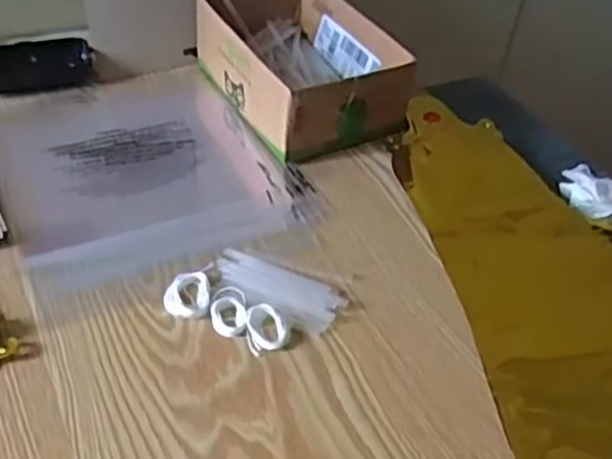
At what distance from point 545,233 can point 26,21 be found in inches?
22.44

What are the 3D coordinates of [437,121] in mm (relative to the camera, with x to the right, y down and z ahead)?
(119, -97, 645)

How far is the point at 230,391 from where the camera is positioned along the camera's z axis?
42.8 centimetres

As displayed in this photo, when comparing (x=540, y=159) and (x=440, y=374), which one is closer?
(x=440, y=374)

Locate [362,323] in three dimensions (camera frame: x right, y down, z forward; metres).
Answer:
(0.038, 0.063, 0.477)

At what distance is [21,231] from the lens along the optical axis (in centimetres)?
51.7

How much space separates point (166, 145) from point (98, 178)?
0.226ft

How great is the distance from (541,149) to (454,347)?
30.6 cm

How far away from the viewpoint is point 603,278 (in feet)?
1.751

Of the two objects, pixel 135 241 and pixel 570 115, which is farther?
pixel 570 115

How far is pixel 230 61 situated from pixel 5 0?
0.929ft

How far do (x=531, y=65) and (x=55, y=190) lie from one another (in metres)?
0.752

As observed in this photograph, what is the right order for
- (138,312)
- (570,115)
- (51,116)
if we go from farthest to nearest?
(570,115), (51,116), (138,312)

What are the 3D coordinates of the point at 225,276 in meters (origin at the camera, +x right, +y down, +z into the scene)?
(-0.055, 0.032, 0.491)

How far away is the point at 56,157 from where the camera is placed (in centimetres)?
58.6

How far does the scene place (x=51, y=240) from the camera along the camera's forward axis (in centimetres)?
51.6

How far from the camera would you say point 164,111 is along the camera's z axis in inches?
25.77

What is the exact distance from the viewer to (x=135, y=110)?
2.149ft

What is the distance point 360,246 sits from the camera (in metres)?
0.531

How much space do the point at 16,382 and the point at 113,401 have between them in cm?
5.9

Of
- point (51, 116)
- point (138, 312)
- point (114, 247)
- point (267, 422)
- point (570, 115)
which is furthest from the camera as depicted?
point (570, 115)

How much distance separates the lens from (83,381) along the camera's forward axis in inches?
16.78

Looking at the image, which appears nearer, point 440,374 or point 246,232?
point 440,374
